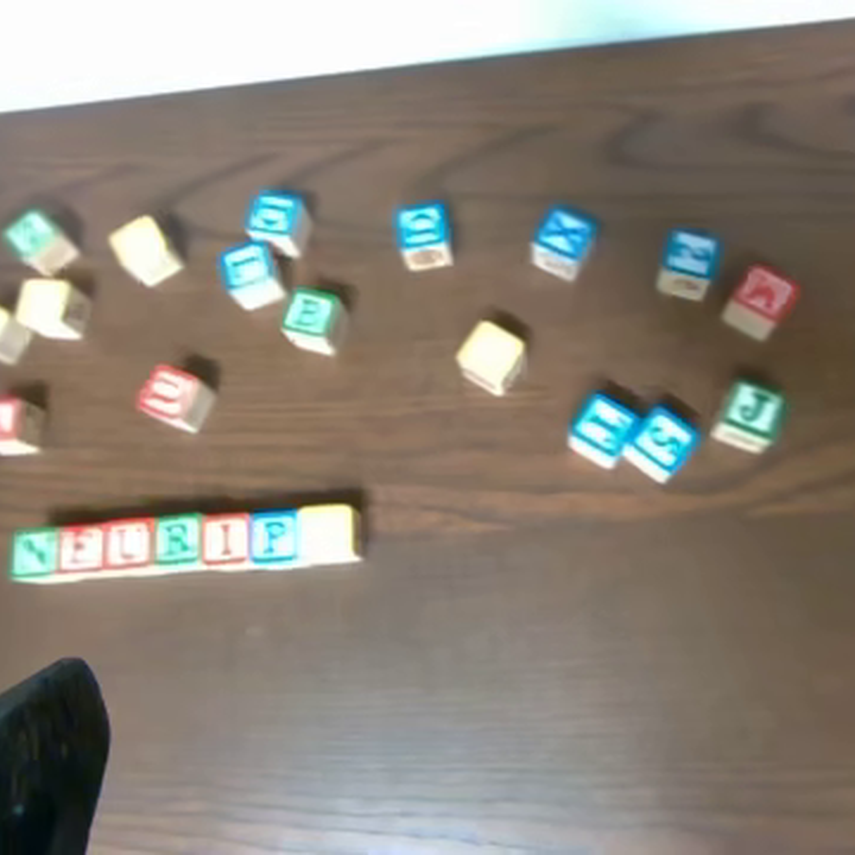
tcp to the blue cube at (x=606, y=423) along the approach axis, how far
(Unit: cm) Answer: 34 cm.
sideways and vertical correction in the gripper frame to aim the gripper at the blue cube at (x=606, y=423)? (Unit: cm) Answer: Right: 7 cm, down: 12 cm.
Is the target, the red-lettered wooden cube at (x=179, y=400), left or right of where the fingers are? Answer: Left.
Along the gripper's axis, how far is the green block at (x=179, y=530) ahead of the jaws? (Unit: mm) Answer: 319 mm.
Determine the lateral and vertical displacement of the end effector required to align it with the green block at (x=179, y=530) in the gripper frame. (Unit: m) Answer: Left: 0.18 m, down: 0.18 m.
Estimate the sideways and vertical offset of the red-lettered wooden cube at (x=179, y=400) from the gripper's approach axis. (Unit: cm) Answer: Left: 19 cm, down: 12 cm.
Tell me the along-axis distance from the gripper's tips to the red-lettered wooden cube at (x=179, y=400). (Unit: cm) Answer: 37 cm.
